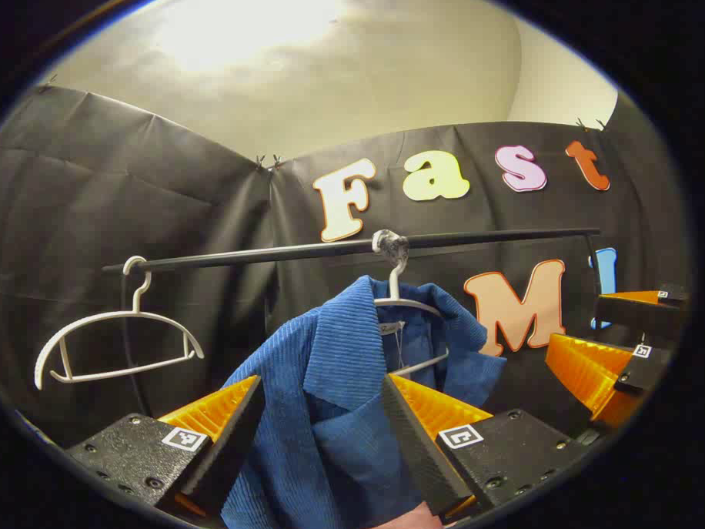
please estimate depth for the black rail at (306, 250)
A) 27cm
B) 17cm
A) 27cm
Estimate the camera's range to the blue corduroy shirt at (330, 384).
A) 16cm
B) 33cm
A) 16cm
How far does pixel (320, 155) lie from the point of view of this shot?
A) 105cm
B) 48cm
A) 105cm
Guess how far pixel (426, 332) is from the lens.
A) 30cm
B) 107cm
C) 57cm
D) 16cm
A) 30cm
how far is the blue corduroy shirt at (330, 384) from the black rail at (306, 250) in real life
A) 17cm
B) 7cm
C) 11cm
D) 25cm
A) 17cm
What's the range from the camera to pixel (183, 150)?
A) 43cm
B) 92cm
C) 63cm
D) 134cm
C) 63cm
